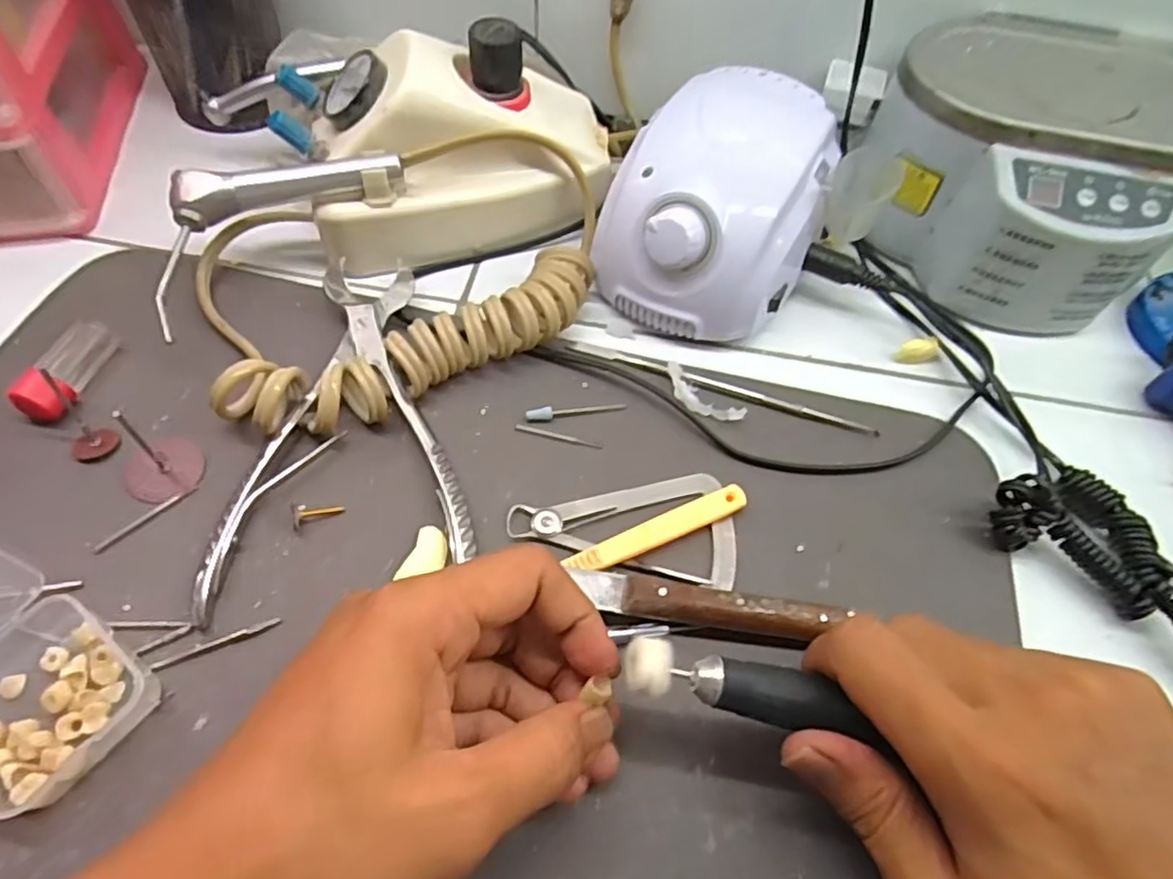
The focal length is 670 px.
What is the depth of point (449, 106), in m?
0.325
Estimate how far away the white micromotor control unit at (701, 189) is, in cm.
35.8
